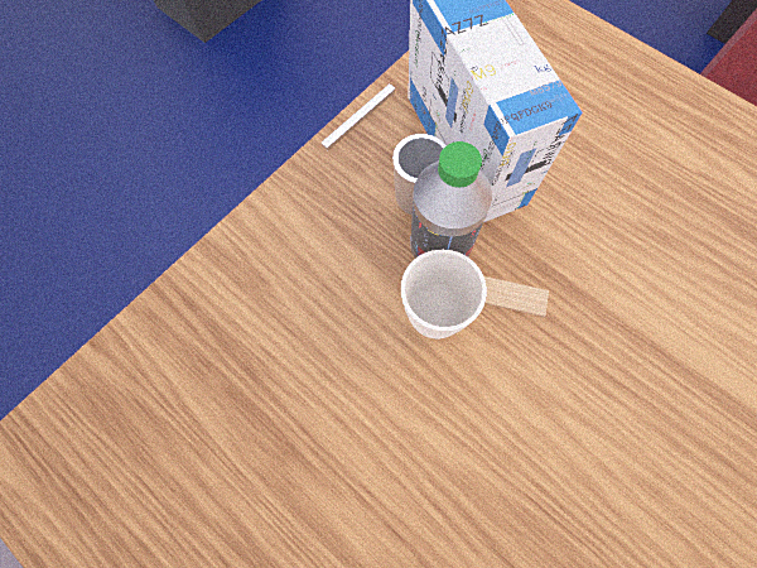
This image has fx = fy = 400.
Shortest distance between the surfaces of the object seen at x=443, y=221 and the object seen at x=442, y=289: 0.005 metres
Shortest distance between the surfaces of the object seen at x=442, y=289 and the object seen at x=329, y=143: 0.191 metres
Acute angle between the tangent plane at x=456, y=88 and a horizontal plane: 90 degrees
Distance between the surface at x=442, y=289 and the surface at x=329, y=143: 0.212 metres
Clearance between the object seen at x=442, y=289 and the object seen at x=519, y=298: 0.013 metres
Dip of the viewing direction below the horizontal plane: 71 degrees
